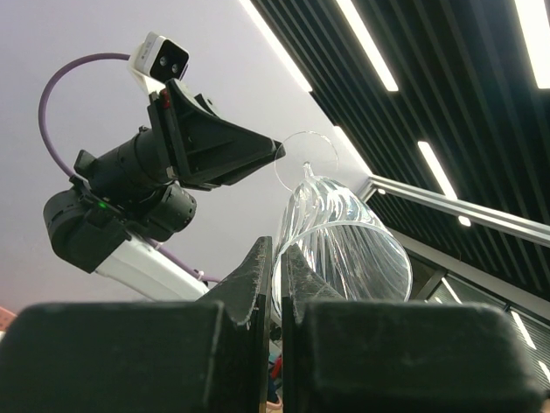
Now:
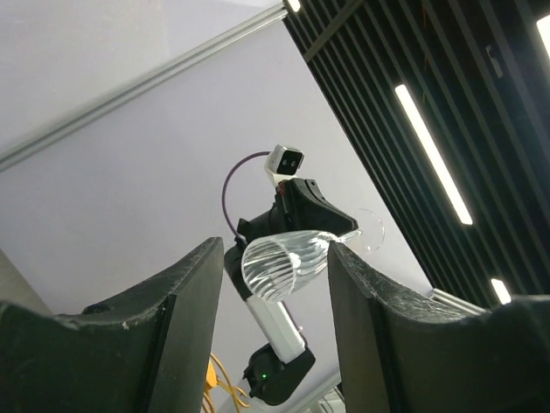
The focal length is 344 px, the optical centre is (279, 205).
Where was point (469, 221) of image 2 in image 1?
[395, 88]
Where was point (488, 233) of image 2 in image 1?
[414, 98]
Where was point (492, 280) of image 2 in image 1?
[419, 144]
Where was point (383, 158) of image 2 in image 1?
[300, 30]
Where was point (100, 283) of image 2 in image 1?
out of view
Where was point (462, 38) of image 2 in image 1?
out of view
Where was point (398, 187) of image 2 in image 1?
[320, 62]
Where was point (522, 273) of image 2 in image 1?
[445, 132]
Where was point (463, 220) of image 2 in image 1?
[389, 86]
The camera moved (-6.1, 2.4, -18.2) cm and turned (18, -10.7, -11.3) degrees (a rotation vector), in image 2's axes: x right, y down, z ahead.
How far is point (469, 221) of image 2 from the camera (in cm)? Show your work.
Same point in image 1: (395, 88)
Lens distortion: small
Corrected for the turn = (395, 88) rotated by (-18, 10.7, 11.3) degrees = (476, 227)
Shift in x = 476 - 469 = 7 px, too small to triangulate
Depth: about 252.1 cm
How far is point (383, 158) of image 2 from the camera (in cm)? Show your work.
Same point in image 1: (300, 30)
Lens distortion: small
Corrected for the turn = (300, 30) rotated by (-18, 10.7, 11.3) degrees = (383, 160)
Shift in y = 160 - 158 = 2 px, too small to triangulate
Depth: about 317.1 cm
